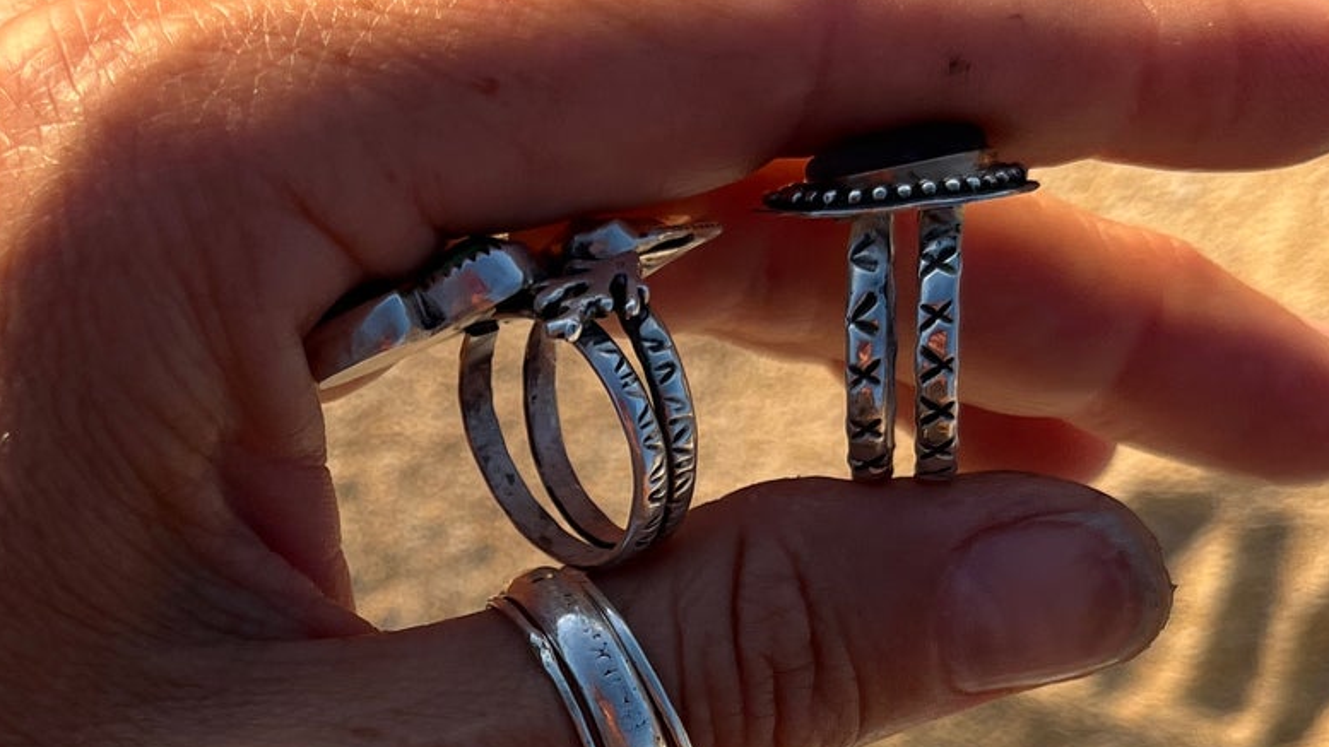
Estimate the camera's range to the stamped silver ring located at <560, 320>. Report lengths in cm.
21.6
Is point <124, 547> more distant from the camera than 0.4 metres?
No.
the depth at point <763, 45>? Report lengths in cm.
22.0
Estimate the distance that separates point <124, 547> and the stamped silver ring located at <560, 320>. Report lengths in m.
0.034
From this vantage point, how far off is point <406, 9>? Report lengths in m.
0.217
